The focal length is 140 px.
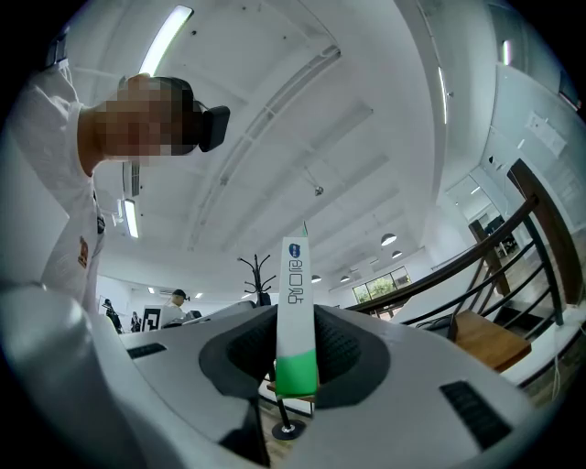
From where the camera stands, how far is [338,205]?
4876 mm

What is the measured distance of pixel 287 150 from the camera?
113.44 inches

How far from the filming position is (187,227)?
3.79 meters

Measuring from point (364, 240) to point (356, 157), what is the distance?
15.881ft

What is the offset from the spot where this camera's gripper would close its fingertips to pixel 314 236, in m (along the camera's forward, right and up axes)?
(6.123, 0.882, 0.174)

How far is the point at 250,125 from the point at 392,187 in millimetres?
5109

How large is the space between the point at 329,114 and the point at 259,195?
2683 mm

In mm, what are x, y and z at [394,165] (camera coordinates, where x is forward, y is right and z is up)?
(3464, 3073, 2308)

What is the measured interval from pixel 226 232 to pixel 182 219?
1.54 m

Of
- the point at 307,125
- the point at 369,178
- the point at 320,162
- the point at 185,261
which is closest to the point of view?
the point at 307,125

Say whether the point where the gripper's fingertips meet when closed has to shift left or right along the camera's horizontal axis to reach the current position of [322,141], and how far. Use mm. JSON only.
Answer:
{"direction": "right", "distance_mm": 653}

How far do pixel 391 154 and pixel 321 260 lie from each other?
6.37m

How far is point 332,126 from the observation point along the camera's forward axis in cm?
254.1

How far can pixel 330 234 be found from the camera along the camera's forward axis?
6138mm

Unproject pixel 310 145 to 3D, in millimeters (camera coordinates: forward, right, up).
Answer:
(2860, 365, 2205)

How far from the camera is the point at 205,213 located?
352.2 centimetres

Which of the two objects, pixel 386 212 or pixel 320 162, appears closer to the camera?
pixel 320 162

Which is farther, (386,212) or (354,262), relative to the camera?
(354,262)

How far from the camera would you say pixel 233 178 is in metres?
2.81

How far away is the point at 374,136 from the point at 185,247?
724.6 cm

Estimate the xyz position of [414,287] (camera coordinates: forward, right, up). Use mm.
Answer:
(766, 835, -334)

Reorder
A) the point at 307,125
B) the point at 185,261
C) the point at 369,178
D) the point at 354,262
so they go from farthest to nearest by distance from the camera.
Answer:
1. the point at 354,262
2. the point at 185,261
3. the point at 369,178
4. the point at 307,125

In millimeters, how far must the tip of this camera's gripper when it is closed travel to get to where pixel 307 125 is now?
3411

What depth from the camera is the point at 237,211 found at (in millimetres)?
4045

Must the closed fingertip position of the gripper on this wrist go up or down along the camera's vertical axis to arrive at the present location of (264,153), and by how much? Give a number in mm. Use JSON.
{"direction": "up", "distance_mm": 2003}

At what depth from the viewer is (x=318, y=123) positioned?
2.43 metres
